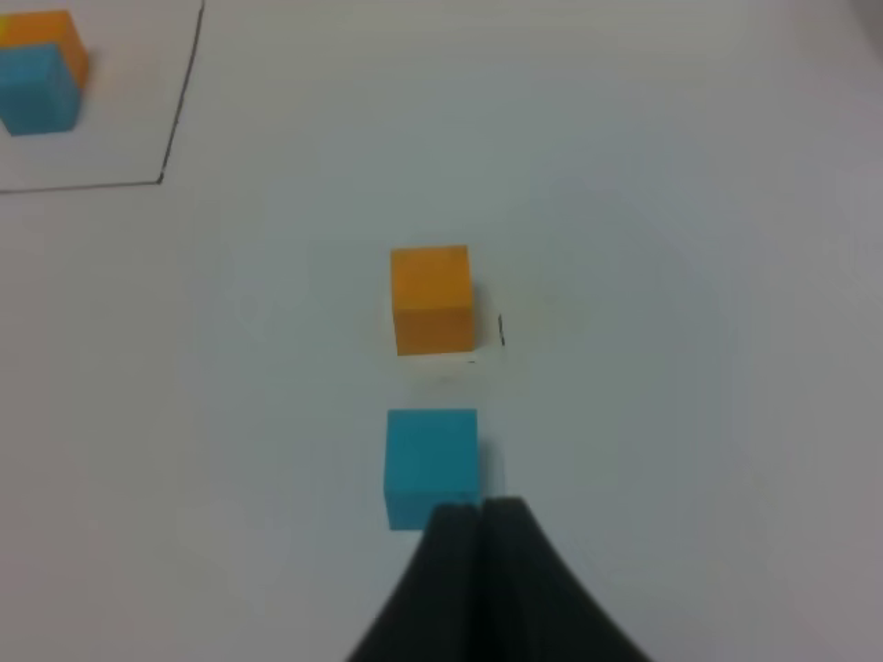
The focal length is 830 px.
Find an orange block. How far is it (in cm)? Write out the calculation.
Pixel: (433, 317)
Edges: (429, 247), (435, 351)
Span in the image = sqrt((435 - 429)**2 + (351 - 247)**2) = 104 px
Physical span ~ 5.4 cm
Depth = focal length * physical span / span in the image = 830 * 5.4 / 104 = 43.1 cm
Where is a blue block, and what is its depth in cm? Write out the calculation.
Pixel: (431, 442)
Edges: (385, 469), (478, 469)
Span in the image = 478 - 385 = 93 px
Physical span ~ 4.0 cm
Depth = focal length * physical span / span in the image = 830 * 4.0 / 93 = 35.7 cm
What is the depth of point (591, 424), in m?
0.40
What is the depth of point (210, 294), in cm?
45.9
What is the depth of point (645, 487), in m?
0.38
